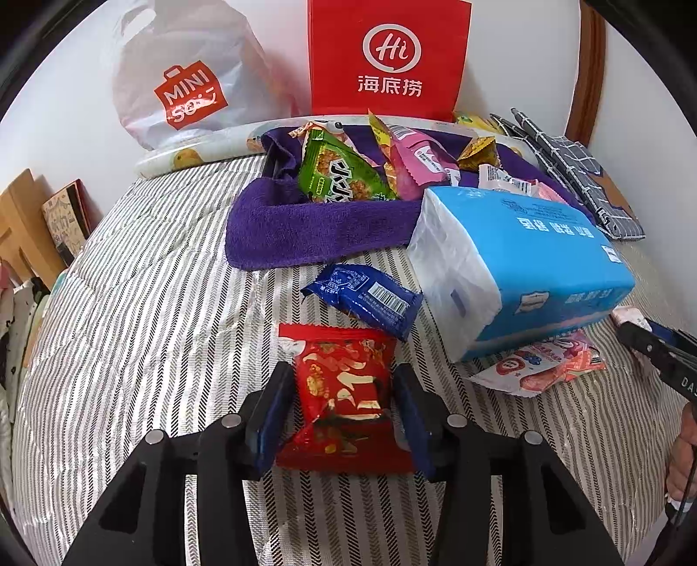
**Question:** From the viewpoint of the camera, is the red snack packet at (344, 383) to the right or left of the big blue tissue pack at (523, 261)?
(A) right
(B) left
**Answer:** (B) left

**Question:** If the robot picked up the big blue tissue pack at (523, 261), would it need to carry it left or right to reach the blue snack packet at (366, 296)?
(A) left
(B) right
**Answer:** (A) left

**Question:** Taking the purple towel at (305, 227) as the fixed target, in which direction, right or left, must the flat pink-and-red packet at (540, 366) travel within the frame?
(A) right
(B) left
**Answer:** (B) left

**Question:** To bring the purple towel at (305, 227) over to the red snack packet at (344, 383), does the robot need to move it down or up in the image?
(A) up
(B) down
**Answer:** (B) down

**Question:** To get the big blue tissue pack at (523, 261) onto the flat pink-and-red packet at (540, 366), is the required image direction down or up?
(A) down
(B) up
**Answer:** (A) down

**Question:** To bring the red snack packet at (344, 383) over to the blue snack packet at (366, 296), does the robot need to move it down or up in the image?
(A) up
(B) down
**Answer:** (A) up

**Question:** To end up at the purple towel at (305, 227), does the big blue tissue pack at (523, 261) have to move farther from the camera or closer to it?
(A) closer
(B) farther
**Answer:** (B) farther

